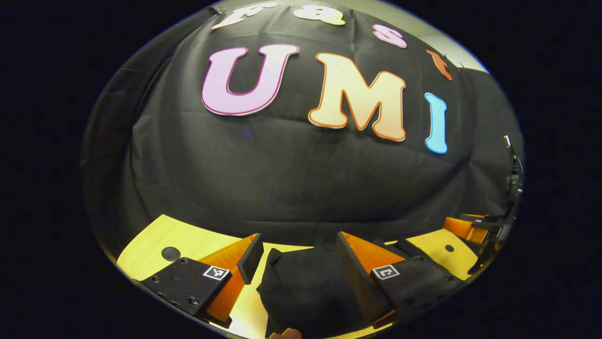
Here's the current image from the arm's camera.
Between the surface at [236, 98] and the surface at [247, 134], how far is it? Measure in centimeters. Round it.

13

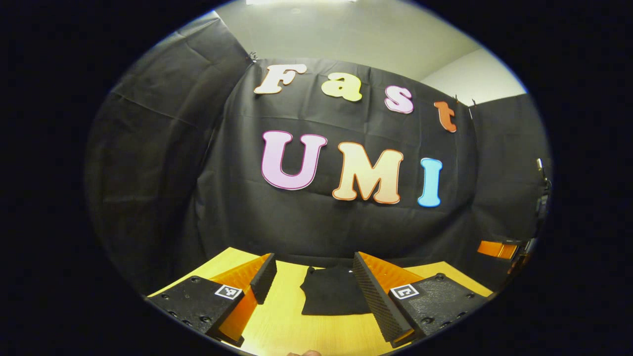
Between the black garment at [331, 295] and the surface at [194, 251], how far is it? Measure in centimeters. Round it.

79

